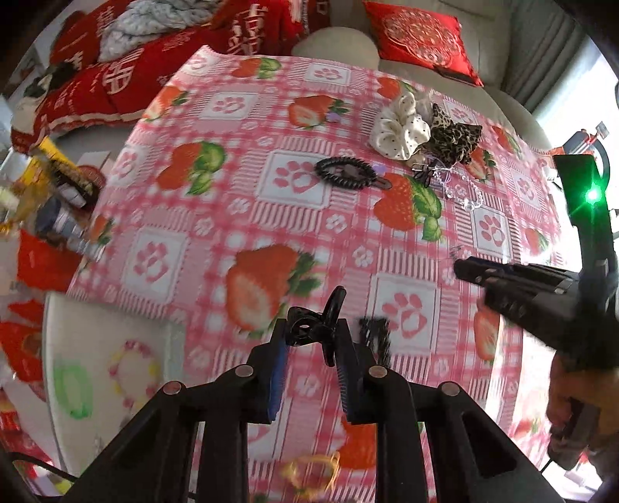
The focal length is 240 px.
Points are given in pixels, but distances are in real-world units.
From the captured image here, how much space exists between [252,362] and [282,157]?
0.230 meters

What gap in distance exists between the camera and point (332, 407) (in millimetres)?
181

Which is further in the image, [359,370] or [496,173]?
[496,173]

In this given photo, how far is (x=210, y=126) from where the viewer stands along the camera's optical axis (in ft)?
0.857

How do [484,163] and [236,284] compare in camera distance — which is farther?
[484,163]

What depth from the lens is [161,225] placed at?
217mm

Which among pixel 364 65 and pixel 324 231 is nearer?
pixel 324 231

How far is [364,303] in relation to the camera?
0.685ft

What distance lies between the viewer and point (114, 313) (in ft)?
0.588

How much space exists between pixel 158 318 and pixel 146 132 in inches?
11.02

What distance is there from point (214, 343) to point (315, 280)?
0.107 m

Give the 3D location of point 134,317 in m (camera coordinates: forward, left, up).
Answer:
(0.181, 0.172, -0.051)

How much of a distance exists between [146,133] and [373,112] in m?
0.341

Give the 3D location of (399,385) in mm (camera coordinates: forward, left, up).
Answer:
(66, -28, -39)

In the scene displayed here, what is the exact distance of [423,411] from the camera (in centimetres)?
6.0

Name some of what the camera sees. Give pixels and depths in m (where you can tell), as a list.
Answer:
- white dotted scrunchie [400,132]: 0.235 m
- black coil hair tie [344,173]
- white tray [116,348]: 0.170 m
- leopard scrunchie [455,137]: 0.247 m
- strawberry-print desk [217,239]: 0.216 m
- black beaded hair clip [374,333]: 0.197 m

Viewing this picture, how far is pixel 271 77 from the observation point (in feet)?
0.989

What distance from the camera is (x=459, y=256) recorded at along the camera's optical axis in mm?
231
